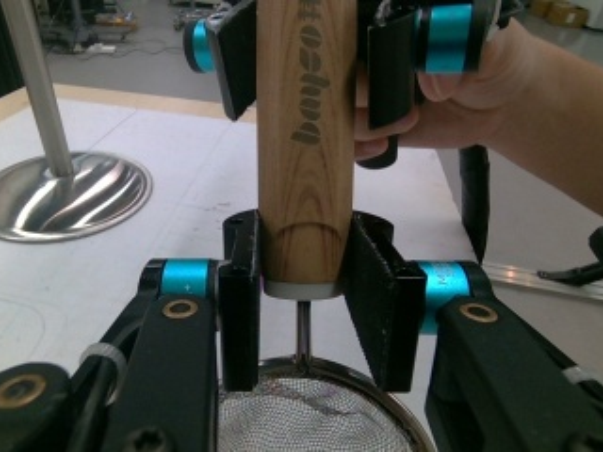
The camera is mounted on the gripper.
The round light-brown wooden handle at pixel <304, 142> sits 9.6 cm from the camera.
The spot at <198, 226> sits 33.0 cm from the camera.
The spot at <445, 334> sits 7.3 cm from the camera.
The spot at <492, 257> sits 143.0 cm from the camera.
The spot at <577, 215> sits 172.0 cm from the camera.
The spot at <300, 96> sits 9.5 cm from the camera.
